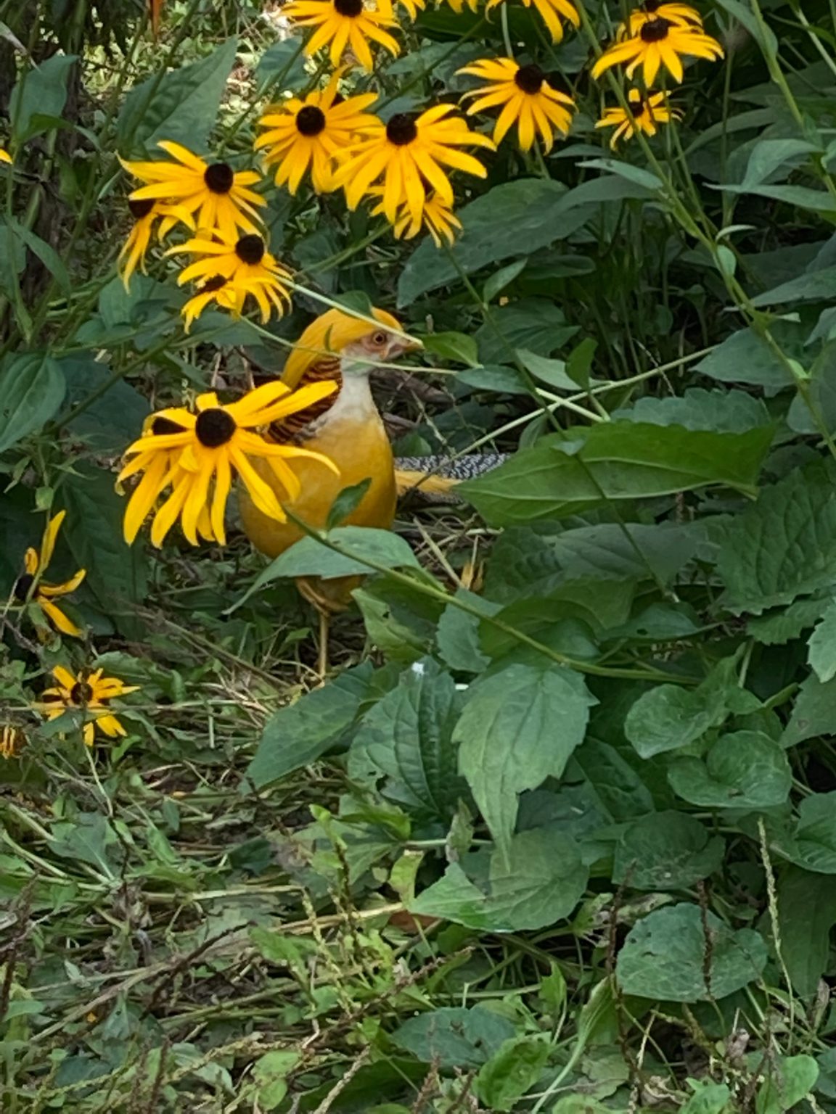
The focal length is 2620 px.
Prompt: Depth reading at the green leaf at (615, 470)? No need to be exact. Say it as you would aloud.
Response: one hundred thirty-four centimetres

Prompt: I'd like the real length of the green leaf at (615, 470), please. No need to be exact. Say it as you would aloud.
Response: sixteen centimetres

